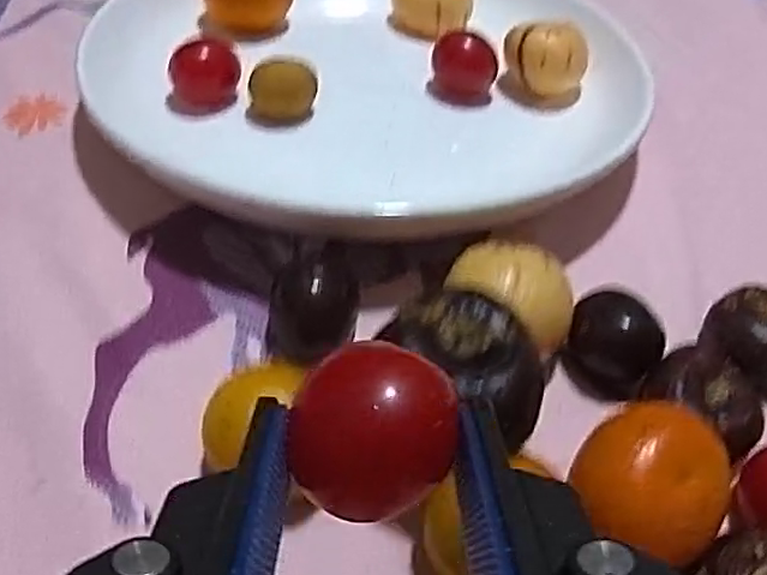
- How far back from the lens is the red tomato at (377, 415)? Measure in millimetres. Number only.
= 111
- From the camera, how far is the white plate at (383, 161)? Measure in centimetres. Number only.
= 29.8
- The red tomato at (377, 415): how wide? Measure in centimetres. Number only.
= 3.0
